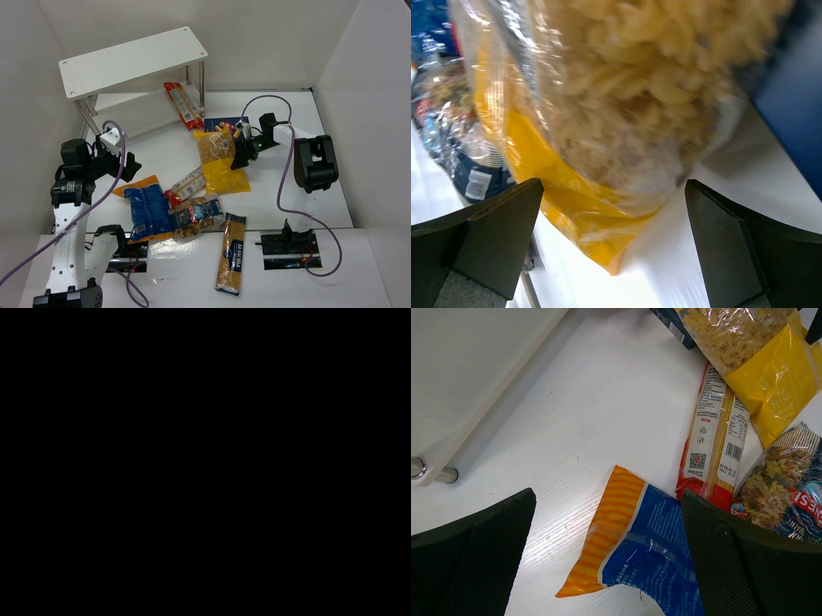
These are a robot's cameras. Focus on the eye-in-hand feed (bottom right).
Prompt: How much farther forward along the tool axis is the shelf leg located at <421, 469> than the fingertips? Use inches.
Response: About 4.3 in

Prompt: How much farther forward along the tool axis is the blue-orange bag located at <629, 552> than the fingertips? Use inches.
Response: About 0.8 in

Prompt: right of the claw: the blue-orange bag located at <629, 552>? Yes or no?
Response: Yes

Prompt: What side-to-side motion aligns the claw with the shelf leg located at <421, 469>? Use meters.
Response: Left: 0.240 m

